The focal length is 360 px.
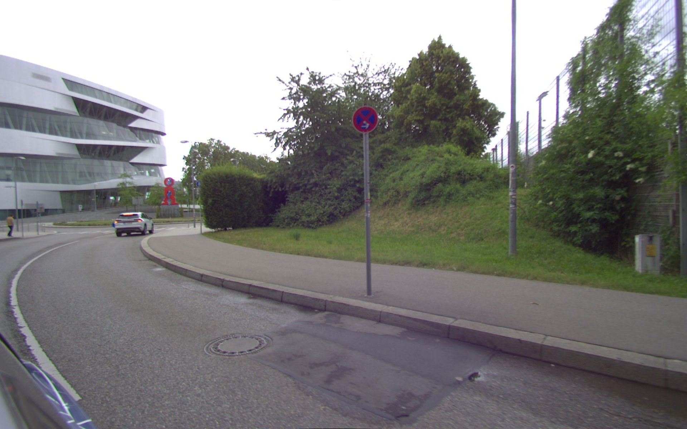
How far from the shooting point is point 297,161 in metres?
25.9

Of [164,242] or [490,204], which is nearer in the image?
[490,204]

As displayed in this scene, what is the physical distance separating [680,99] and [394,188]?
13999mm

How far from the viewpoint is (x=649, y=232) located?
7.93 metres

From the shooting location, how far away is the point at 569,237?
1004 cm

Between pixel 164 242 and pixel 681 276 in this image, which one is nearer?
pixel 681 276

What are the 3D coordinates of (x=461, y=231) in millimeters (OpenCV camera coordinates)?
(4296, 628, 12433)

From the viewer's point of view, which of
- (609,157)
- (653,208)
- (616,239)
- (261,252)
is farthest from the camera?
(261,252)

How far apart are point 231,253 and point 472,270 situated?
320 inches

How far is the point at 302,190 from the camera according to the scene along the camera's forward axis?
80.7ft

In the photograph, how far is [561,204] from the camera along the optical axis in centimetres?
1046

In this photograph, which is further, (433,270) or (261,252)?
(261,252)

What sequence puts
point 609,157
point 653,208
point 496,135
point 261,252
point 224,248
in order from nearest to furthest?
point 653,208
point 609,157
point 261,252
point 224,248
point 496,135

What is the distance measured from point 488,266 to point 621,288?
86.7 inches

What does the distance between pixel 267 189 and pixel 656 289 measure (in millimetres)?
23242

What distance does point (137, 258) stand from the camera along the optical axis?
13.5 metres

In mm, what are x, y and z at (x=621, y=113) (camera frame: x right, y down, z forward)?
(6494, -2229, 8182)

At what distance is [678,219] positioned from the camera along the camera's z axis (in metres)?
6.58

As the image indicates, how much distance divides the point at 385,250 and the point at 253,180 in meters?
16.0

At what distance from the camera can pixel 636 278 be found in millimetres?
6183

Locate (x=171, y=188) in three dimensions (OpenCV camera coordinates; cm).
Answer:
(-3118, -453, 6681)

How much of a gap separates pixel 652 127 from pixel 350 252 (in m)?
7.78

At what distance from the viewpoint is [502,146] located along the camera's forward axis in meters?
25.5
